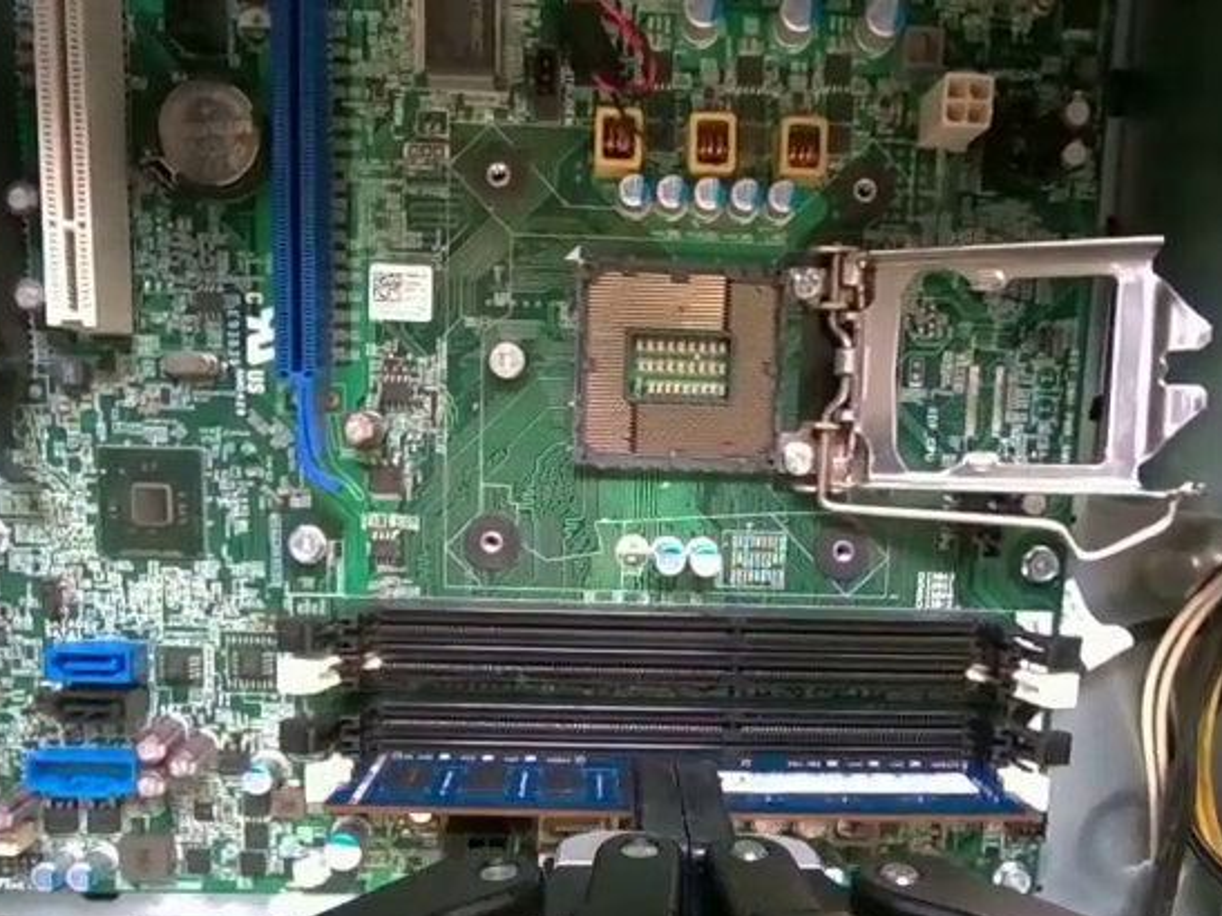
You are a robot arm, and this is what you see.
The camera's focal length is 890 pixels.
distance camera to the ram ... 17.6 cm
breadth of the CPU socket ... 4.1 cm
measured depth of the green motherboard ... 18.7 cm
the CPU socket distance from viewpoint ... 18.4 cm
